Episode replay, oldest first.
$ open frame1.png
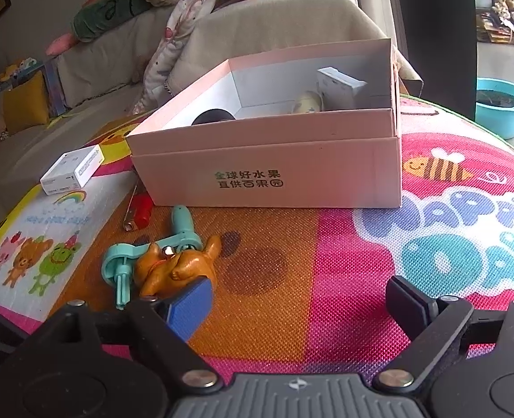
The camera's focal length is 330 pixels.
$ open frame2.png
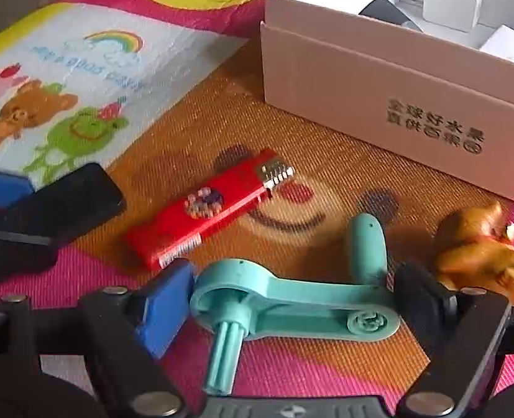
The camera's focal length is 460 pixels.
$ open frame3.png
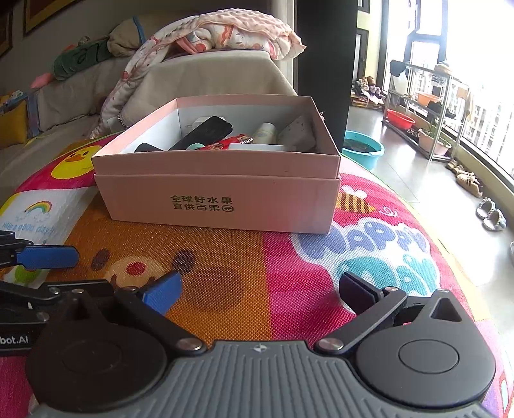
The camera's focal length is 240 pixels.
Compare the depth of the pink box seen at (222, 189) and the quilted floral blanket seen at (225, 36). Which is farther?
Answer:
quilted floral blanket
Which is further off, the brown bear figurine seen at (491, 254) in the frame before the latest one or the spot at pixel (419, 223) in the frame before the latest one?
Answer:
spot at pixel (419, 223) in the frame before the latest one
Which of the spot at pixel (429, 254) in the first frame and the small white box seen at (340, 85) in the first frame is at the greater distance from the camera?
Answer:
small white box seen at (340, 85) in the first frame
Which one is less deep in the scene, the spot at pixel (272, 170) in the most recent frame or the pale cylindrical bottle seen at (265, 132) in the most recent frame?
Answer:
spot at pixel (272, 170) in the most recent frame
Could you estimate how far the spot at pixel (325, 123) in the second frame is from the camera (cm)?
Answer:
24.4
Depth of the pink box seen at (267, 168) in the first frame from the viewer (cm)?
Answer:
21.3
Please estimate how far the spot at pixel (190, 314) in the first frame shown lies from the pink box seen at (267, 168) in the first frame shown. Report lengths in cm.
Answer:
12.2
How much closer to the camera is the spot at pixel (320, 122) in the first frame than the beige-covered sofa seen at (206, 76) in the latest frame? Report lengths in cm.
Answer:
21.0
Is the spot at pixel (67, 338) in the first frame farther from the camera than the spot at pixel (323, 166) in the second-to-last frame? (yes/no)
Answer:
No.
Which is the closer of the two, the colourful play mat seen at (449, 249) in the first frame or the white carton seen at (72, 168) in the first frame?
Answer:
colourful play mat
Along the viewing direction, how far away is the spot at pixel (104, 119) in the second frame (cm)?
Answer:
26.8
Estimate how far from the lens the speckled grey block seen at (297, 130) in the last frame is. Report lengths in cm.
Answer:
26.5
